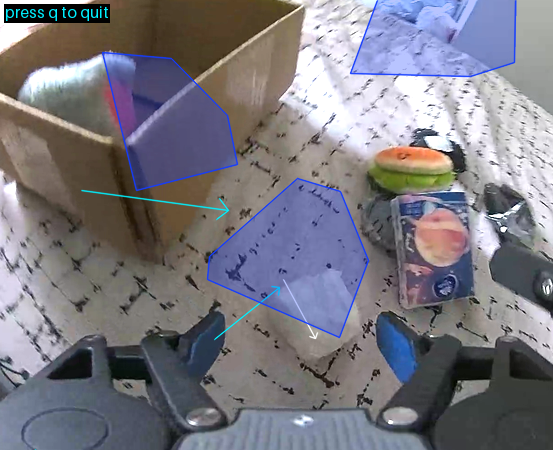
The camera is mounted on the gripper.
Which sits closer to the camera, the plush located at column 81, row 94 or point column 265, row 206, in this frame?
the plush located at column 81, row 94
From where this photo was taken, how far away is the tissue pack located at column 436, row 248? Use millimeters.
187 millimeters
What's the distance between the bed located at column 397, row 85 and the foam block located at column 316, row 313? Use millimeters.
293 millimeters
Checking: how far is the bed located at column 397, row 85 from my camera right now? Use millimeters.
343 millimeters
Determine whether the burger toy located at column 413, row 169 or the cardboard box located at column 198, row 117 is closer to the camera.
the cardboard box
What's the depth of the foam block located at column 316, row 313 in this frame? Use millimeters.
172 millimeters
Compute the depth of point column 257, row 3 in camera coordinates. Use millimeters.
219 millimeters
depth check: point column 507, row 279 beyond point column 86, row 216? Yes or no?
no
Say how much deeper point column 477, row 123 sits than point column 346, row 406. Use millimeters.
173 millimeters
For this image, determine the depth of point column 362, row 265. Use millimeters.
207 millimeters
